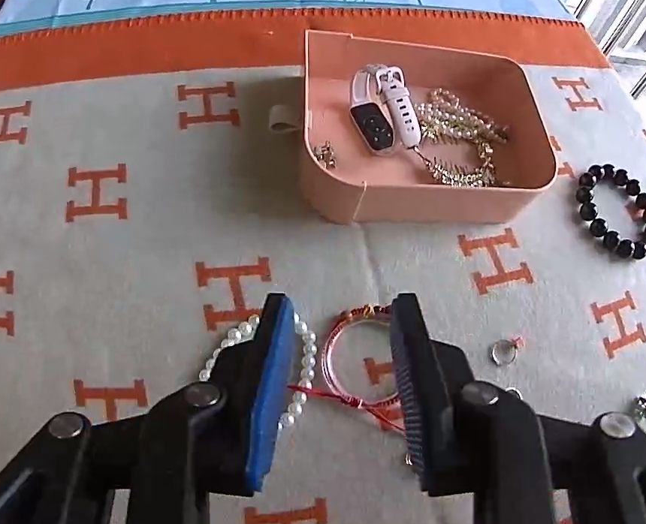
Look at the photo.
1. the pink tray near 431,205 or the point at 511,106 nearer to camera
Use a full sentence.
Between the pink tray near 431,205 and the point at 511,106, the one more in the foreground is the pink tray near 431,205.
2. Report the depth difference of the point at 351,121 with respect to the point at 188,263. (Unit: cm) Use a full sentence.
The offset in depth of the point at 351,121 relative to the point at 188,263 is 5.3 centimetres.
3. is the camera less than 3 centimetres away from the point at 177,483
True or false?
false
